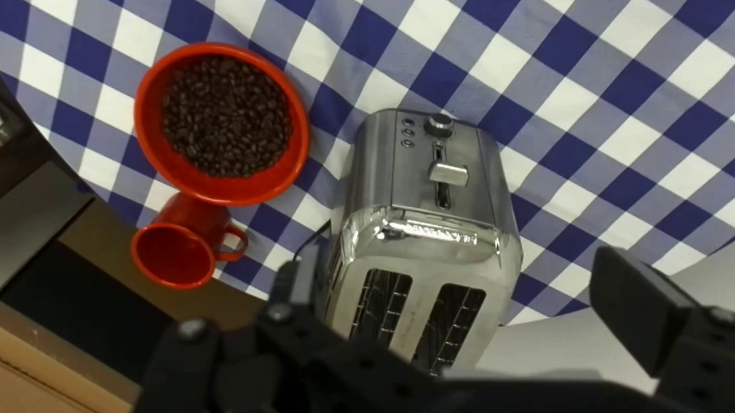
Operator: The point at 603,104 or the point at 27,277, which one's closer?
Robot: The point at 603,104.
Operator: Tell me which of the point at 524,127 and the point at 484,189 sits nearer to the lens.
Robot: The point at 484,189.
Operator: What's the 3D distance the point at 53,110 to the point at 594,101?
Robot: Approx. 569 millimetres.
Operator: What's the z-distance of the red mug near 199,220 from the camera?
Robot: Approx. 527 millimetres.
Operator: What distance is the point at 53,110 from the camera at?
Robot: Approx. 532 millimetres.
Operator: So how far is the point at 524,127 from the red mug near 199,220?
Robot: Approx. 358 millimetres.
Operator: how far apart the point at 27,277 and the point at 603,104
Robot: Approx. 870 millimetres.
